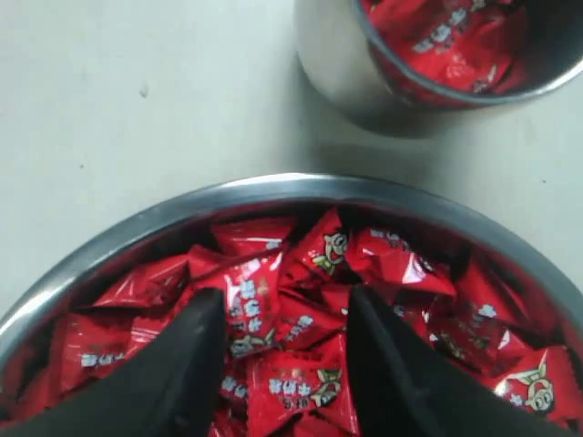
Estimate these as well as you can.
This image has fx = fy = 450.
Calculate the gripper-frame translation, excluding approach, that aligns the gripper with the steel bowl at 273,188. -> 0.4 centimeters to the left, 2.8 centimeters up
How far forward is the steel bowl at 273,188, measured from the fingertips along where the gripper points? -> about 2.6 centimeters
